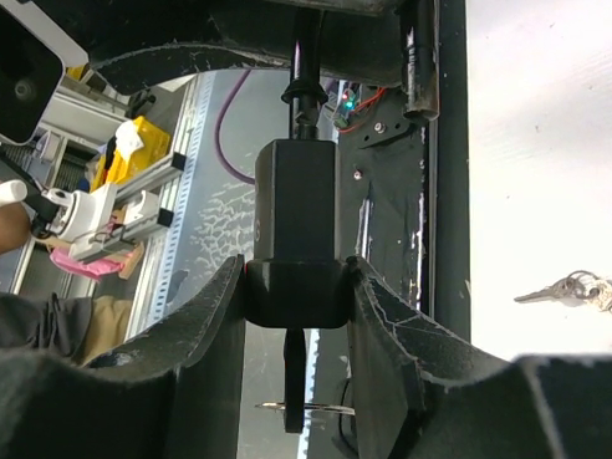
- How far is the spot at pixel (169, 71) from me, looking through this camera? Tell me briefly.
- 0.175 meters or so.
- How far is the spot at pixel (274, 417) from me, looking through this camera? Tell me briefly.
- 0.487 meters or so.
- How far is the spot at pixel (149, 26) from me, looking through this camera? Tell me briefly.
- 0.165 meters or so.
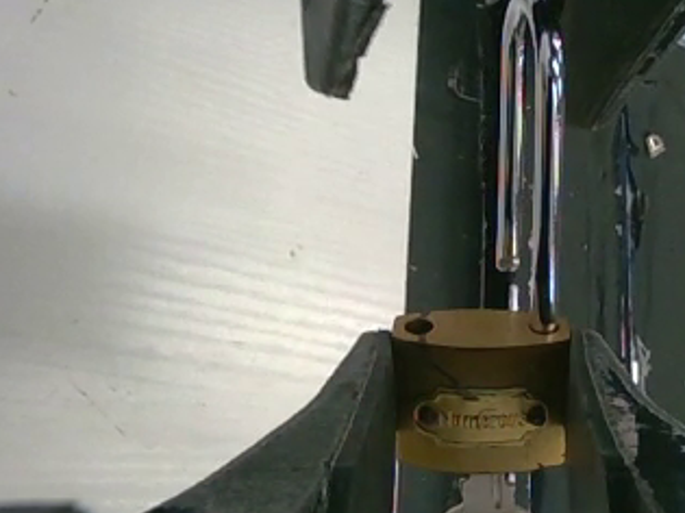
- How far is the spot at pixel (583, 266) from me, looking through this camera? Tell me briefly.
- 0.343 meters or so.
- How far is the spot at pixel (157, 194) from me, looking through this camera? Tell me briefly.
- 0.272 meters or so.
- How far is the spot at pixel (14, 355) from me, looking through this camera? Tell me briefly.
- 0.246 meters or so.
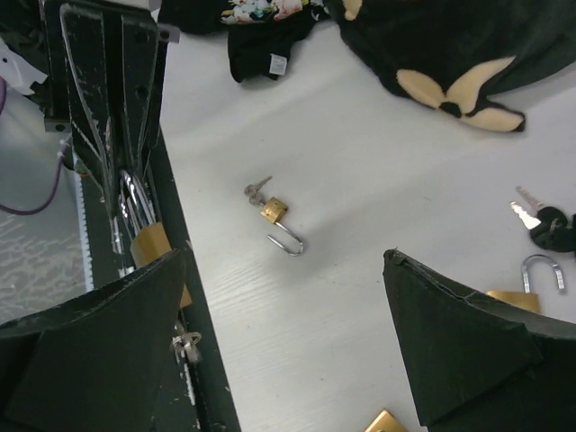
- How far is the spot at pixel (511, 383) from me, looking through this camera? Tell me briefly.
- 0.066 meters or so.
- How far is the spot at pixel (56, 85) from me, looking through this camera? Tell me briefly.
- 0.230 meters or so.
- How far is the spot at pixel (534, 418) from me, looking through this camera? Tell me briefly.
- 0.064 meters or so.
